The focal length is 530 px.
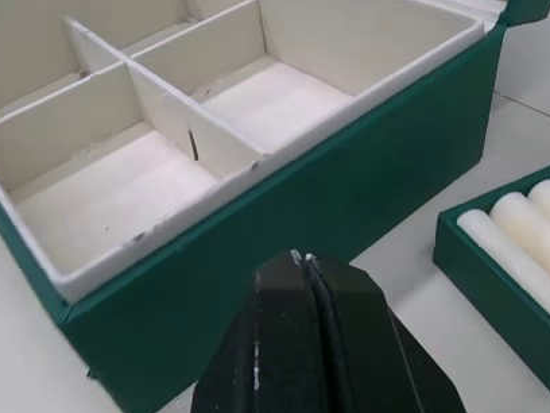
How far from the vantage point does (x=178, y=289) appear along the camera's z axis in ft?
0.465

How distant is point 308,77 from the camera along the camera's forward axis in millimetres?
278

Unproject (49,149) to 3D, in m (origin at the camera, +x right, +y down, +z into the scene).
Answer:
(-0.105, -0.026, 0.243)

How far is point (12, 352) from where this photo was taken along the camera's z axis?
18.4 centimetres

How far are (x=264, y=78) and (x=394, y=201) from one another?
12.0 centimetres

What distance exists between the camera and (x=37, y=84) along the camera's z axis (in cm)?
29.7

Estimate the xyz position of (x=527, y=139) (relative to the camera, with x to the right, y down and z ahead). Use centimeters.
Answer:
(11.0, -2.9, 23.2)

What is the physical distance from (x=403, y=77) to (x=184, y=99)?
0.093 metres

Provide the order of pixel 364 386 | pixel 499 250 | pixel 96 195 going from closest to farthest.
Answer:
pixel 364 386 → pixel 499 250 → pixel 96 195

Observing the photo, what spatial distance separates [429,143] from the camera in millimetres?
191

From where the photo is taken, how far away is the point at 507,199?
17.9cm

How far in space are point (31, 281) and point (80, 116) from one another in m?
0.129

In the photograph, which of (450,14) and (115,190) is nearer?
(450,14)

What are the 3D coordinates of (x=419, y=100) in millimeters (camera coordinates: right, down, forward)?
(47, -34, 174)

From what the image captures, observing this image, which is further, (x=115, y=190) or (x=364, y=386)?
(x=115, y=190)

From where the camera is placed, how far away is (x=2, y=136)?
8.91 inches

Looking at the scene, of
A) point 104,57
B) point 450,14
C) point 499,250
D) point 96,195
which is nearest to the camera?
point 499,250

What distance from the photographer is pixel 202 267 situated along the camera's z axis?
0.473 feet

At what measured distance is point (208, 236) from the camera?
0.459 ft

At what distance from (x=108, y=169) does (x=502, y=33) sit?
17.3 cm

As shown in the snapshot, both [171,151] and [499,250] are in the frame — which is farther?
[171,151]

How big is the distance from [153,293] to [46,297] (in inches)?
1.03

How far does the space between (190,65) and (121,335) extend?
17.0 cm
